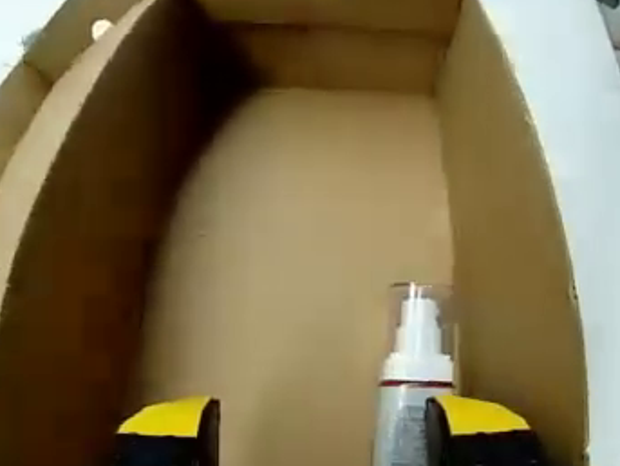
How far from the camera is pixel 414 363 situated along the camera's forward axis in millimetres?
134

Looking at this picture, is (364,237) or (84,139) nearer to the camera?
(84,139)

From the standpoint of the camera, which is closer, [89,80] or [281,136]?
[89,80]

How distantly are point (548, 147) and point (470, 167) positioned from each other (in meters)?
0.11

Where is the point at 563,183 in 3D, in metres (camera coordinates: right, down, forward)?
(0.158, -0.031, 0.200)

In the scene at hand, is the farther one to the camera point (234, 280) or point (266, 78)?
point (266, 78)

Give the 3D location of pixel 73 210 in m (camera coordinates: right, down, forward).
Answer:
(-0.085, -0.008, 0.118)

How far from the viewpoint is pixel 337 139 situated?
21.0cm

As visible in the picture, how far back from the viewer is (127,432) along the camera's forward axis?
0.08m

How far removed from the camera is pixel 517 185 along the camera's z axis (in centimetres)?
11.2

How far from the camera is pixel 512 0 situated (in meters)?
0.31

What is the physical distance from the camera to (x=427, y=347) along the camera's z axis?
0.14 metres

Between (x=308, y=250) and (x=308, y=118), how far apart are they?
84 millimetres

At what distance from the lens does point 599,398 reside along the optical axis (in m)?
0.14

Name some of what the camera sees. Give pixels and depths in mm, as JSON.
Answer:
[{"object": "white spray bottle", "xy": [407, 436], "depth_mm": 120}, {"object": "brown shoe box", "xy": [277, 219], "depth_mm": 188}]

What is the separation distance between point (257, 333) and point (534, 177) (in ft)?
0.41

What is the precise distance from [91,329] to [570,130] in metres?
0.31

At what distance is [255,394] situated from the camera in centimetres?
15.1
